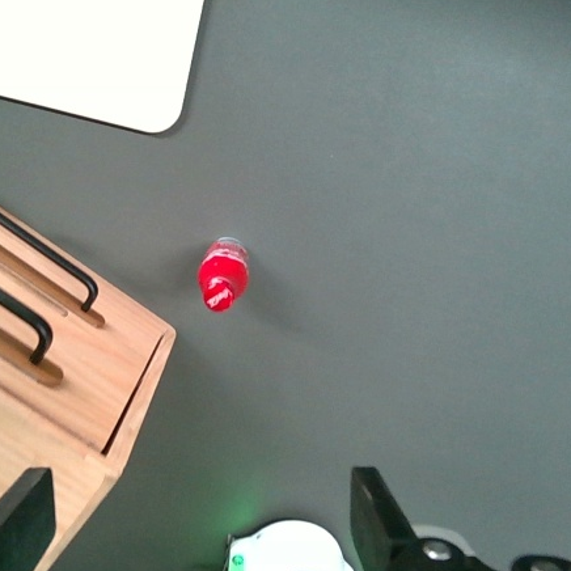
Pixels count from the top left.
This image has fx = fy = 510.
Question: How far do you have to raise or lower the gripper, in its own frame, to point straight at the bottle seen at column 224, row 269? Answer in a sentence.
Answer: The gripper's vertical error to the bottle seen at column 224, row 269, expressed in its own frame, is 0.04 m up.

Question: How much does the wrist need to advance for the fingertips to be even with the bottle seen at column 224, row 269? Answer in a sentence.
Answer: Ignoring sideways offset, the bottle seen at column 224, row 269 is ahead of the fingertips along the approach axis by 0.36 m.

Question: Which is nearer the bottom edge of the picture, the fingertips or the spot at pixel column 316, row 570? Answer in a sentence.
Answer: The spot at pixel column 316, row 570 is nearer the bottom of the picture than the fingertips.

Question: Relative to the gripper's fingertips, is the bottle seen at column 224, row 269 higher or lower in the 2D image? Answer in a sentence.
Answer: The bottle seen at column 224, row 269 is higher in the 2D image.

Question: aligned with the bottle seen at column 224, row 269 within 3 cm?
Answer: No

